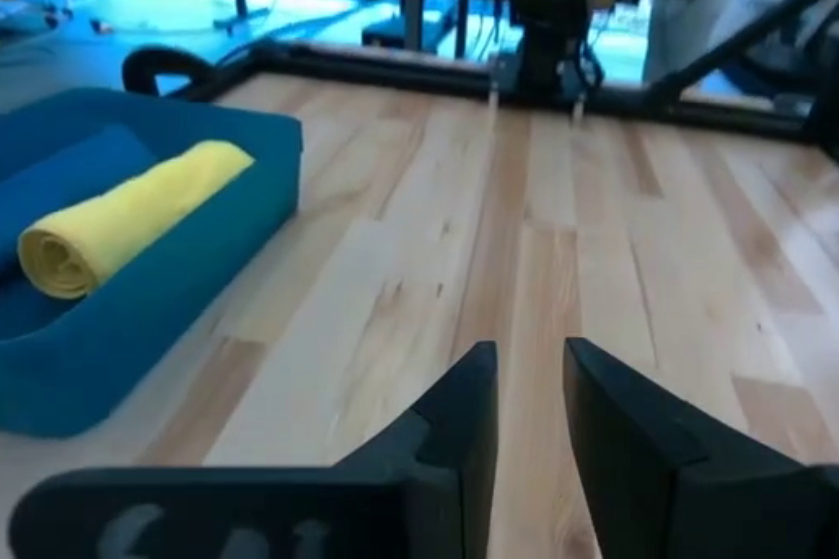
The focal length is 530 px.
From the fingertips, the distance to the yellow towel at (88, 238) comes to twenty-seven centimetres.
